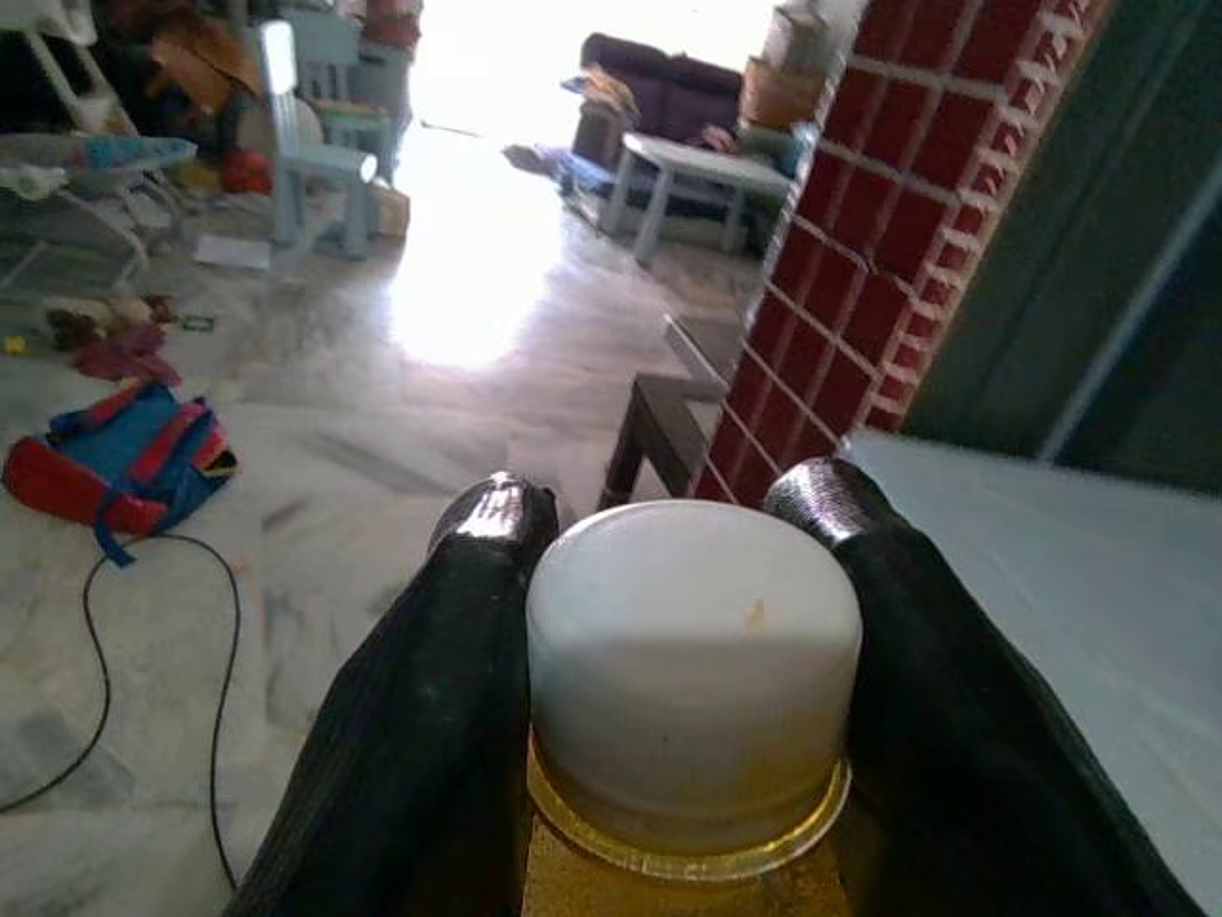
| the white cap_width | 2.6 cm |
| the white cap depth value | 6.1 cm |
